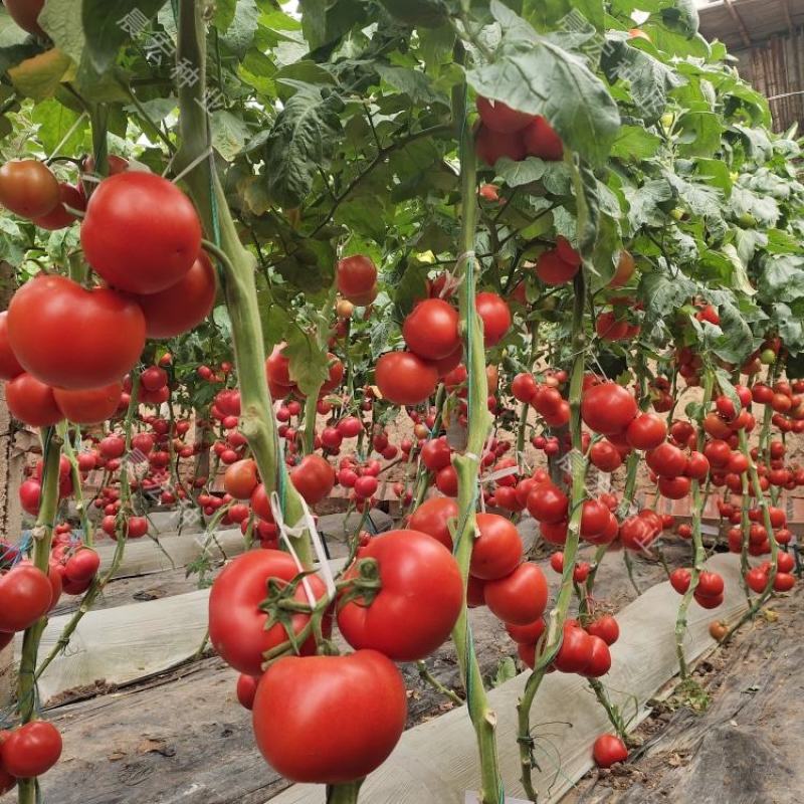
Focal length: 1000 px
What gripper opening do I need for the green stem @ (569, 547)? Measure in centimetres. Approximately 1.5 cm.
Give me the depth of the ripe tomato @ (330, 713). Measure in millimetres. Maybe 509 mm.
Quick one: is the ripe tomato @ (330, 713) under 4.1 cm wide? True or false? False
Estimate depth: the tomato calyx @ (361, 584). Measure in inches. 21.8 in, roughly.
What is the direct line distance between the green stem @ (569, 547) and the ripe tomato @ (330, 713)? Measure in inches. Approximately 29.2 in.
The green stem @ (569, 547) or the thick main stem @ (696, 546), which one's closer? Should be the green stem.
